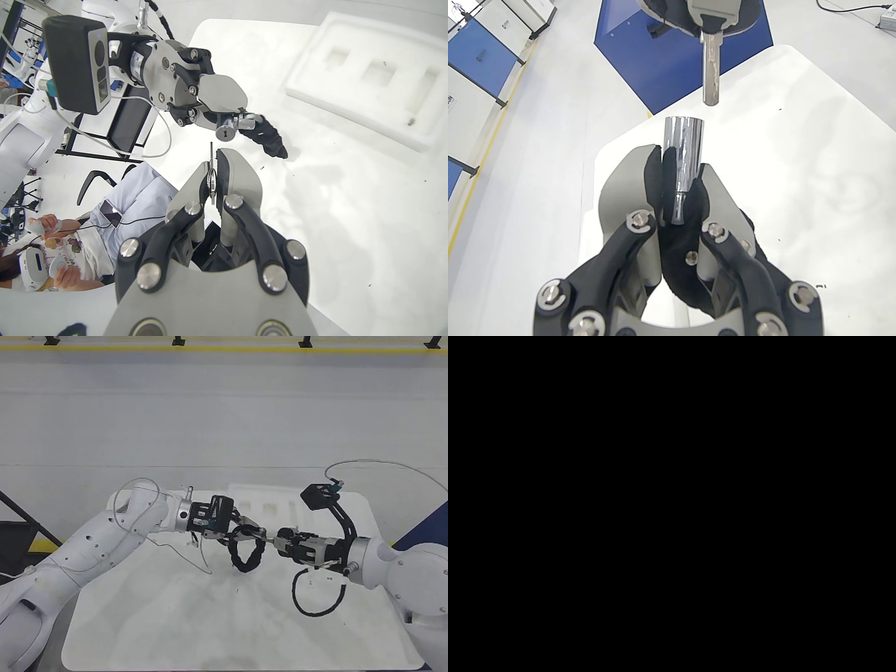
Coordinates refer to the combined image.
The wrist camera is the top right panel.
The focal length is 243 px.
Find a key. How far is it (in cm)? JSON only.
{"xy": [710, 65], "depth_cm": 10.8}
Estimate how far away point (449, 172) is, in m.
2.680
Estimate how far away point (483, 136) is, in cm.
328.3
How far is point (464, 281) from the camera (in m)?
1.831
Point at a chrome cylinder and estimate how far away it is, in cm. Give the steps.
Location: (683, 149)
Endpoints: (675, 224), (684, 117)
Apparent size = √((684 − 675)² + (224 − 117)²) = 107 px
Physical size ≈ 5.1 cm
Distance = focal length × physical size / apparent size = 243 × 5.1 / 107 = 11.6 cm
